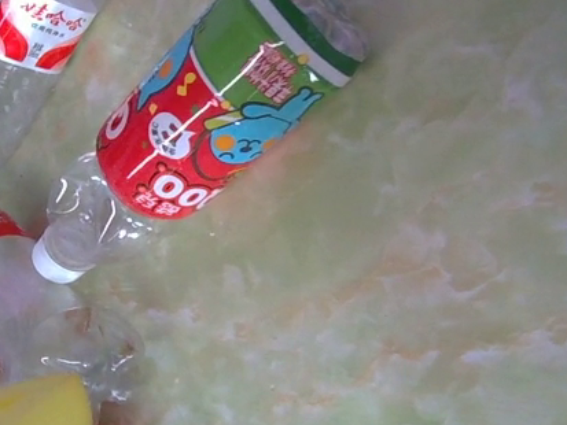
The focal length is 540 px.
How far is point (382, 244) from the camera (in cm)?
22.8
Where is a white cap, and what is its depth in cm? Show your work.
Pixel: (51, 272)
Edge pixels: (33, 248), (72, 280)
Size in pixels = √((72 - 33)² + (280 - 248)²) = 50 px
Physical size ≈ 2.7 cm
Depth = focal length · physical size / size in pixels = 540 · 2.7 / 50 = 29.2 cm
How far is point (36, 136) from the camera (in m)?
0.370
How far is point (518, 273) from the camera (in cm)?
19.9
